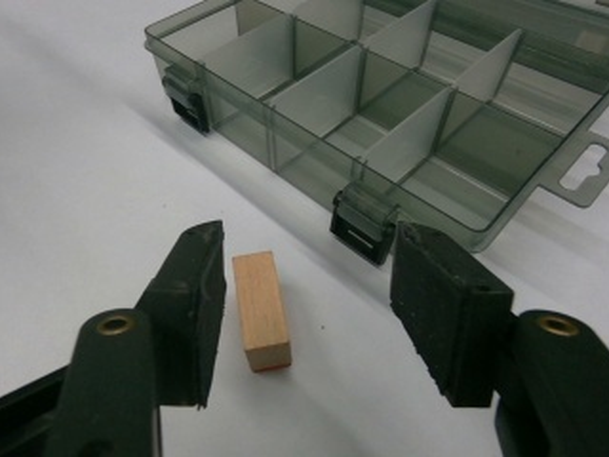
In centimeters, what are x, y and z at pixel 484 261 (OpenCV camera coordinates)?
(7.4, 1.4, 17.8)

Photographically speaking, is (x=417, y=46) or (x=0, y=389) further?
(x=417, y=46)

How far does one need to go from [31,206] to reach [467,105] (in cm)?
20.6

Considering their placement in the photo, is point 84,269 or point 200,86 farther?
point 200,86

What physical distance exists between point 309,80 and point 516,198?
9.7cm

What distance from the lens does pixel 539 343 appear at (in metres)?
0.06

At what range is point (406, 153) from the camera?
0.18m

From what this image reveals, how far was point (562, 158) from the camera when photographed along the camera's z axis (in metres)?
0.17

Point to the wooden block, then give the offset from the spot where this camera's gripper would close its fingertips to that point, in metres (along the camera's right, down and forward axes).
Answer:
[259, 311], offset (-0.015, 0.019, 0.022)

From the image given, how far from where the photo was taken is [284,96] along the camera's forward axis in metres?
0.18

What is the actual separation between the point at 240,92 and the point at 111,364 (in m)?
0.14

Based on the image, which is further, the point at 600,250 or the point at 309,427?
the point at 600,250

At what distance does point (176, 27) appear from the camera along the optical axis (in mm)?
223

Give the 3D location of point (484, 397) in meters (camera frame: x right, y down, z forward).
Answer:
(0.032, 0.031, 0.077)

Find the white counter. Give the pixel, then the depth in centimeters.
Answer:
[14,191], 19.6 centimeters

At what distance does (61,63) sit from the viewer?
26.5 centimetres

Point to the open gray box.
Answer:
[404, 105]

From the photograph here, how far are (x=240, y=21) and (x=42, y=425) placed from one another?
245 mm

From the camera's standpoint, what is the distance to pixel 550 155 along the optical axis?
0.16 metres

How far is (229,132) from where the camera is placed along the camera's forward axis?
0.21m
